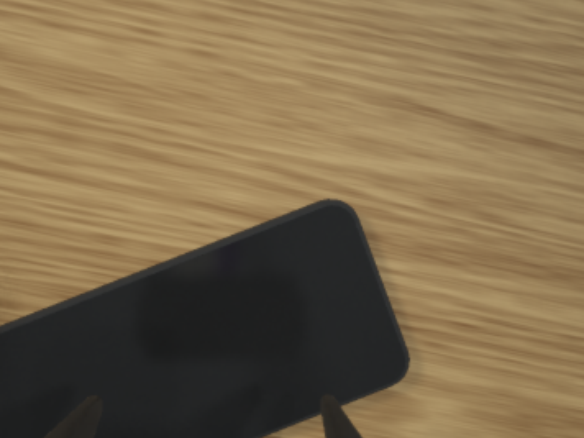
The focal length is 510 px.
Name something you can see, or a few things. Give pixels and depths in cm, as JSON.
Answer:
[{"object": "phone", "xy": [196, 351], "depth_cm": 16.8}]

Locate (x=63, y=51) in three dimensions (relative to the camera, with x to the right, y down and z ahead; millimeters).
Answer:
(-77, -56, 165)

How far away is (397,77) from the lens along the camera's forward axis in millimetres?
178

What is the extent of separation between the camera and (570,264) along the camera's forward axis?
0.621 ft

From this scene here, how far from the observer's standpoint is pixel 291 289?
0.559 feet

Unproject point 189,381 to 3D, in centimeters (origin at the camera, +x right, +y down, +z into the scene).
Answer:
(-3.5, 5.5, 16.8)

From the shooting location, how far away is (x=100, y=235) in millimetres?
170

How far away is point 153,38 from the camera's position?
16.8cm

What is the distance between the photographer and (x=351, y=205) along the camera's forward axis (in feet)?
0.588

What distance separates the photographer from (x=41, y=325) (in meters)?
0.162

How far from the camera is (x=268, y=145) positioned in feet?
0.573
